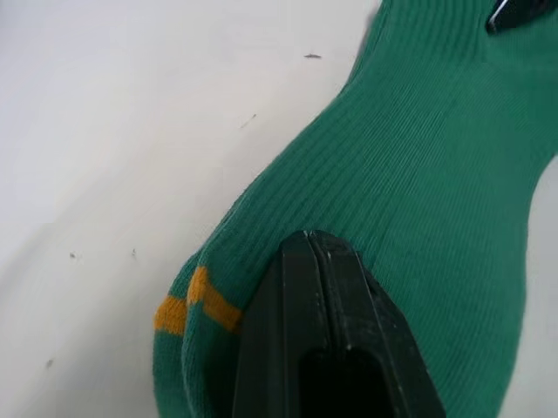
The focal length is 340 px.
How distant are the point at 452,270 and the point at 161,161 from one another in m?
0.105

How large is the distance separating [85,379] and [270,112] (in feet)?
0.360

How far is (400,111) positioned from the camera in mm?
120

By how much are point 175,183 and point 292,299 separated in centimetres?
7.7

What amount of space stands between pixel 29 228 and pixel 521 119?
0.181 metres

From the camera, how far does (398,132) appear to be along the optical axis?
0.379ft

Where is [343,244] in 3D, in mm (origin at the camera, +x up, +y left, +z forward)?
(-8, -15, 80)

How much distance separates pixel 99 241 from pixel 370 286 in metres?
0.090

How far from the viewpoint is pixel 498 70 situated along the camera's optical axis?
5.21 inches

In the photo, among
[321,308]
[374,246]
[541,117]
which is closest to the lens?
[321,308]

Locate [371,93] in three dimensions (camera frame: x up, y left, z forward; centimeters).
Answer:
(4.0, -3.3, 12.1)

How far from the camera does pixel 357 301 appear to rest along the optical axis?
0.063 metres

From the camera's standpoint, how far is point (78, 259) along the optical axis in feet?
0.361

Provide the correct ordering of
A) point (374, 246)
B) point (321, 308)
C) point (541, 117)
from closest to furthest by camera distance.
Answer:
1. point (321, 308)
2. point (374, 246)
3. point (541, 117)

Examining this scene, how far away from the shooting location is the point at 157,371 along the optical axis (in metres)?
0.075

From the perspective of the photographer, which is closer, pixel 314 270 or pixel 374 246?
pixel 314 270

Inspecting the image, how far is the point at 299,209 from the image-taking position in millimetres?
95

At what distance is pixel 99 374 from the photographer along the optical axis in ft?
0.303

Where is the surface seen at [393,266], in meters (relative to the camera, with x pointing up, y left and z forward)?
(-0.016, -0.032, 0.095)

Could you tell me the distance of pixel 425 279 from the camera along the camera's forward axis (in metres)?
0.096

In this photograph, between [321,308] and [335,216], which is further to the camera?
[335,216]
